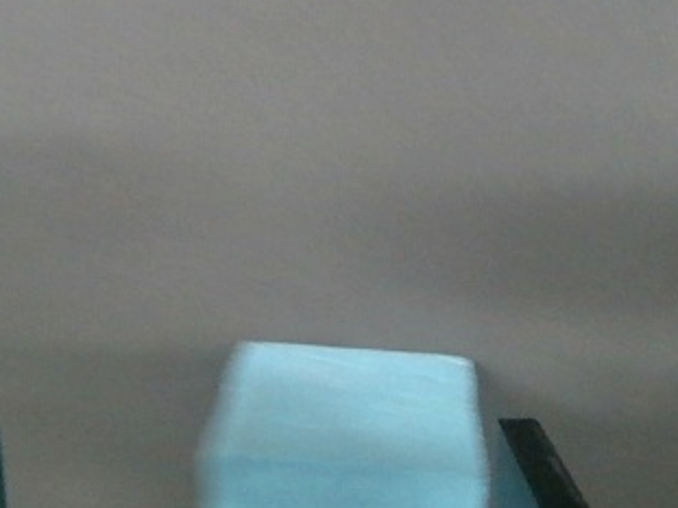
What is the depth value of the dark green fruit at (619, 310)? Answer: I can't find the dark green fruit in this picture.
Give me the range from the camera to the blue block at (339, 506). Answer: Around 7.6 in.
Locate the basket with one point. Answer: I can't tell, because I don't see any basket.
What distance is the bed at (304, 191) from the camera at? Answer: I can't spot any bed.
